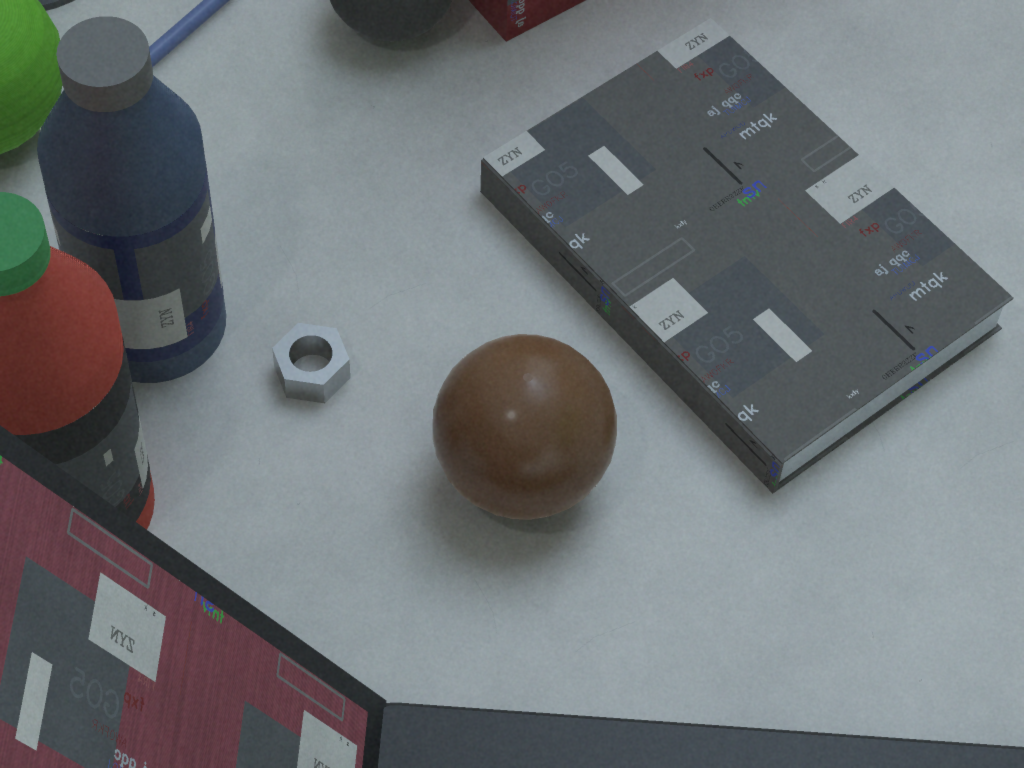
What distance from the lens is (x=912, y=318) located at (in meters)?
0.867

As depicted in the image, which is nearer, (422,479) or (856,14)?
(422,479)

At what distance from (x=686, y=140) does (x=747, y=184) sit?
0.103 ft

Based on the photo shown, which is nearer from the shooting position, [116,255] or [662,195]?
[116,255]

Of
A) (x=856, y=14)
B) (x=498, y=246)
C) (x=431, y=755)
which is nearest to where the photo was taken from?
(x=431, y=755)

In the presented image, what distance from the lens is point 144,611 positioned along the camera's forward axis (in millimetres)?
683

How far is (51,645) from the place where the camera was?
0.643 m

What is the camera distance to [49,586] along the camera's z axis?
648mm

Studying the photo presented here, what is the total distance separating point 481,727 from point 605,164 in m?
0.241

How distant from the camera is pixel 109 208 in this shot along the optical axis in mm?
773

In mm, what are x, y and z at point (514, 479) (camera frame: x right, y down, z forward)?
(1, 33, 795)

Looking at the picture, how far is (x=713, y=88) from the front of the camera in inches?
36.37

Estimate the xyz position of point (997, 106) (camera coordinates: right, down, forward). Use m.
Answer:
(0.202, -0.116, 0.952)

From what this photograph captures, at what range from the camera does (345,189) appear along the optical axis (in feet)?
3.013

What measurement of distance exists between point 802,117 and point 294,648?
0.319 meters

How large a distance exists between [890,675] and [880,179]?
205 mm

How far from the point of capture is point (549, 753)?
77.9 cm
